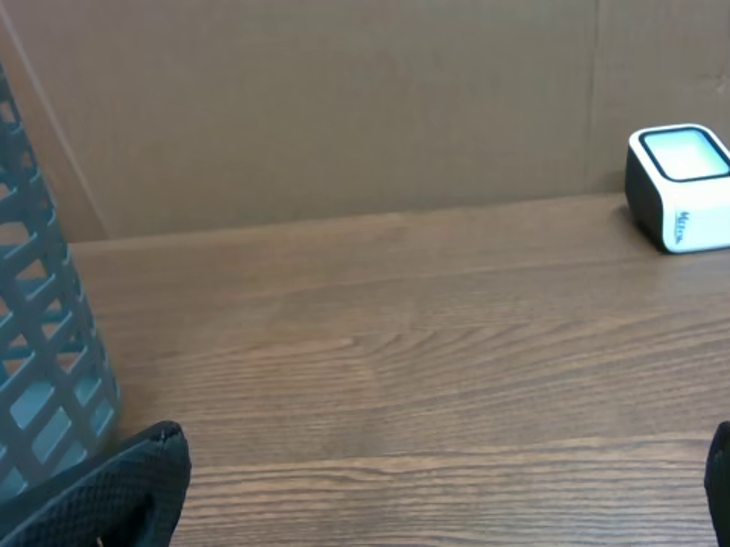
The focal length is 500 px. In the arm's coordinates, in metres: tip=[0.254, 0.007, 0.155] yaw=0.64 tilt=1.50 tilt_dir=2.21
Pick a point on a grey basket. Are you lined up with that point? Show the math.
Grey basket: pixel (32, 380)
Where the gripper would land if lowered straight down: below the image
Error right in the image ≈ -0.197 m
Error up in the image ≈ 0.109 m
Image right, in the arm's axes = (cos(yaw), sin(yaw)) = (cos(0.64), sin(0.64)) = (0.802, 0.597)
Image up, in the arm's axes = (-sin(yaw), cos(yaw)) = (-0.597, 0.802)
Move = error right × image right + error up × image up = -0.197 × (0.802, 0.597) + 0.109 × (-0.597, 0.802) = (-0.223, -0.030) m
Target = tip + move = (0.254, 0.007) + (-0.223, -0.030) = (0.031, -0.023) m
Length of the move = √((-0.223)² + (-0.030)²) = 0.225 m
Lined up (within 0.02 m)? 0.225 ≥ 0.02, so no
